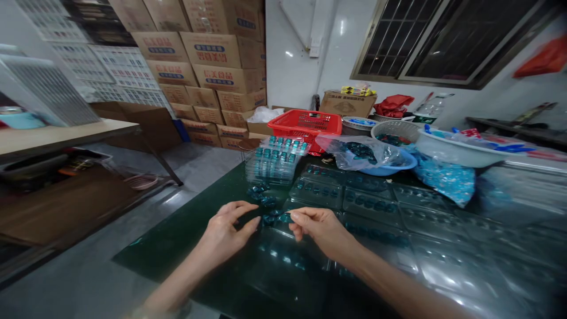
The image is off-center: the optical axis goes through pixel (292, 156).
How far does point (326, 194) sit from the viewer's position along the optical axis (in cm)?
43.6

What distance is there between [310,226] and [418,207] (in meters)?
0.407

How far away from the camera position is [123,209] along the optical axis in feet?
3.544

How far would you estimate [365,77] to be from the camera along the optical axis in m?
1.611

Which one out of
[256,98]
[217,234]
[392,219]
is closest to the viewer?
[217,234]

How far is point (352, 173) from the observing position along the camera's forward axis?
552 mm

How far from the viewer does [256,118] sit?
54.55 inches

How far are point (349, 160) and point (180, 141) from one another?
2.215m

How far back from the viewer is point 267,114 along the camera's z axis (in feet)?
4.802

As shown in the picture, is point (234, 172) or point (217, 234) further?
point (234, 172)

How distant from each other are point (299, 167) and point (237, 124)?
4.481ft

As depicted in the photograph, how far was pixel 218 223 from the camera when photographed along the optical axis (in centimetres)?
21.0

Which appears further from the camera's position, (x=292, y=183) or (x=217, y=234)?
(x=292, y=183)

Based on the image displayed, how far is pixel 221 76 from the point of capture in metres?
1.255

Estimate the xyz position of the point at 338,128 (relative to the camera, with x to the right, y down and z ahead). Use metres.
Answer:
(0.209, -0.172, 0.640)

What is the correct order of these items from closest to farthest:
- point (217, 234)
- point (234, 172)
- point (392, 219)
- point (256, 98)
point (217, 234) < point (392, 219) < point (234, 172) < point (256, 98)

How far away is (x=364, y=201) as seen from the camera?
1.381 feet

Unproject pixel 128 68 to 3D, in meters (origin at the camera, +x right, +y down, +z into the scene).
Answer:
(-1.755, -1.258, 1.495)

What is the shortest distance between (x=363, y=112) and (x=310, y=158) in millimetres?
863

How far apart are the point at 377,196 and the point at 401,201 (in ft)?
0.234

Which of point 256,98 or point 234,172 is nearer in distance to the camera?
point 234,172

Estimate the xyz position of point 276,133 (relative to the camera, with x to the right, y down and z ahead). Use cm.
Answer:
(-7.8, -14.4, 67.0)

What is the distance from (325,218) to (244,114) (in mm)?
1552
